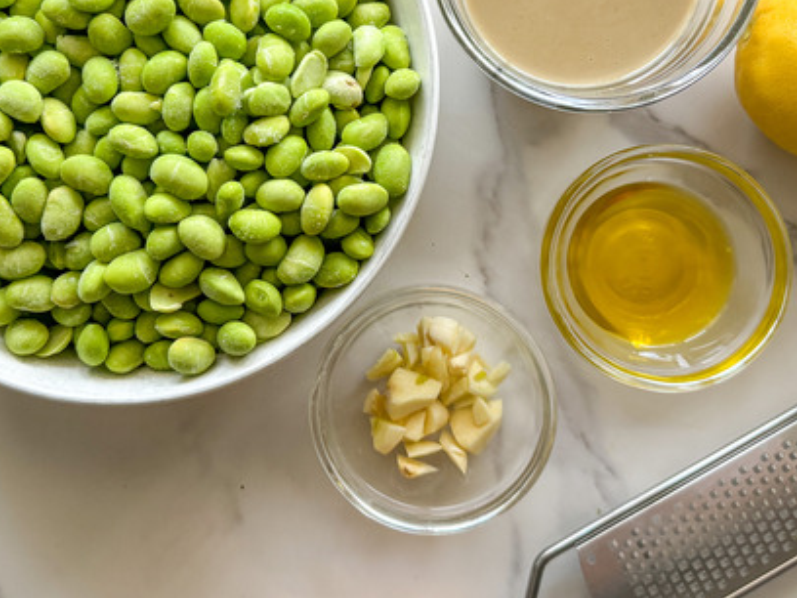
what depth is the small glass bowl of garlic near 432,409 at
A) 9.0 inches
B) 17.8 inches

B

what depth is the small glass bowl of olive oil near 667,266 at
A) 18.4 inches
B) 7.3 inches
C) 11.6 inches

A

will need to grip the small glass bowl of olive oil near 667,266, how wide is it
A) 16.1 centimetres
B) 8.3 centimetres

B

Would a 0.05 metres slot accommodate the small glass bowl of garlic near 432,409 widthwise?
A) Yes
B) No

B

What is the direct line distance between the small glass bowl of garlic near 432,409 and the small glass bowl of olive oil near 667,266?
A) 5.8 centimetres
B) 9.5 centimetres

B

